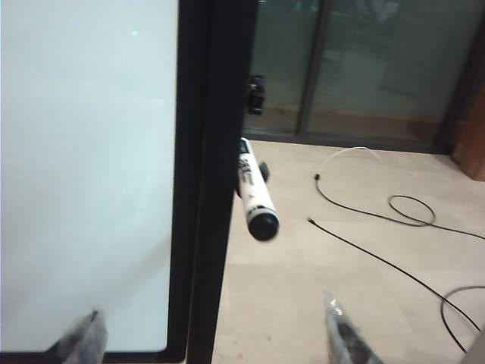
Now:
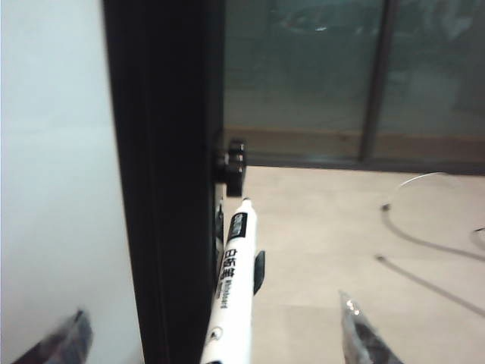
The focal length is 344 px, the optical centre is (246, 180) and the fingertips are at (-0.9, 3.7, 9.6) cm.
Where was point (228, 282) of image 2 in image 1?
[249, 174]
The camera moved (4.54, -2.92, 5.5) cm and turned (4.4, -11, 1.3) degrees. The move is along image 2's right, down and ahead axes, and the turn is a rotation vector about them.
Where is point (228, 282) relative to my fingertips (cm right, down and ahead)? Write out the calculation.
Match in image 1: (249, 174)
Lens distortion: small
With the camera's turn undone = (249, 174) rotated by (-4.4, 11, -1.3) degrees = (316, 200)
Shift in x = 316 − 228 = 88 px
Pixels from centre = 316 − 246 = 70 px
Depth = (focal length × move right − pixels from centre × move ahead) ÷ shift = (344 × 4.54 − 70 × 5.5) ÷ 88 = (1561.76 − 385) ÷ 88 = 1176.76 ÷ 88 = 13.4 cm
Right of the camera = (x − centre x) × depth ÷ focal length = (228 − 246) × 13.4 ÷ 344 = -0.7 cm
Down from the camera = (y − centre y) × depth ÷ focal length = (282 − 180) × 13.4 ÷ 344 = 4.0 cm
Offset = (right, down, depth) − fingertips = (-0.7, 4.0, 13.4) − (-0.9, 3.7, 9.6) = (0.2, 0.3, 3.8) cm
If I closed now, would that point be between the fingertips? no
